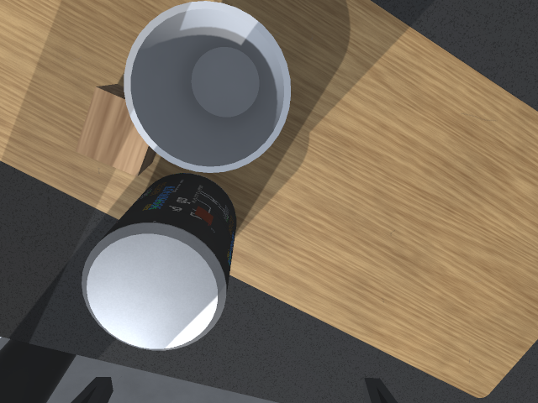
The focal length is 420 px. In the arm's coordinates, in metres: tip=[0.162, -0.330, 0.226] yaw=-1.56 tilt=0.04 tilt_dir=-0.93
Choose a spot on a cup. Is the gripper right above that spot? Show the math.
Cup: pixel (207, 86)
Where the gripper would land: (251, 176)
Gap right in the picture ≈ -0.029 m
Gap up in the picture ≈ 0.063 m
Picture right, in the arm's axes = (cos(yaw), sin(yaw)) = (cos(-1.56), sin(-1.56)) = (0.011, -1.000)
Picture up, in the arm's axes = (-sin(yaw), cos(yaw)) = (1.000, 0.011)
Move = gap right × picture right + gap up × picture up = -0.029 × (0.011, -1.000) + 0.063 × (1.000, 0.011) = (0.063, 0.030) m
Goal = tip + move = (0.162, -0.330) + (0.063, 0.030) = (0.225, -0.300) m
Length of the move = √(0.063² + 0.030²) = 0.070 m
Lined up (within 0.02 m)? 0.070 ≥ 0.02, so no
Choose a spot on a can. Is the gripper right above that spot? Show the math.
Can: pixel (164, 264)
Where the gripper would land: (251, 176)
Gap right in the picture ≈ -0.042 m
Gap up in the picture ≈ -0.017 m
Picture right, in the arm's axes = (cos(yaw), sin(yaw)) = (cos(-1.56), sin(-1.56)) = (0.011, -1.000)
Picture up, in the arm's axes = (-sin(yaw), cos(yaw)) = (1.000, 0.011)
Move = gap right × picture right + gap up × picture up = -0.042 × (0.011, -1.000) + (-0.017) × (1.000, 0.011) = (-0.017, 0.042) m
Goal = tip + move = (0.162, -0.330) + (-0.017, 0.042) = (0.145, -0.288) m
Length of the move = √((-0.017)² + 0.042²) = 0.045 m
Lined up (within 0.02 m)? 0.045 ≥ 0.02, so no
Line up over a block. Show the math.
Block: pixel (113, 133)
Where the gripper would land: (251, 176)
Gap right in the picture ≈ -0.083 m
Gap up in the picture ≈ 0.039 m
Picture right, in the arm's axes = (cos(yaw), sin(yaw)) = (cos(-1.56), sin(-1.56)) = (0.011, -1.000)
Picture up, in the arm's axes = (-sin(yaw), cos(yaw)) = (1.000, 0.011)
Move = gap right × picture right + gap up × picture up = -0.083 × (0.011, -1.000) + 0.039 × (1.000, 0.011) = (0.038, 0.083) m
Goal = tip + move = (0.162, -0.330) + (0.038, 0.083) = (0.200, -0.247) m
Length of the move = √(0.038² + 0.083²) = 0.091 m
Lined up before the move (within 0.02 m)? 0.091 ≥ 0.02, so no
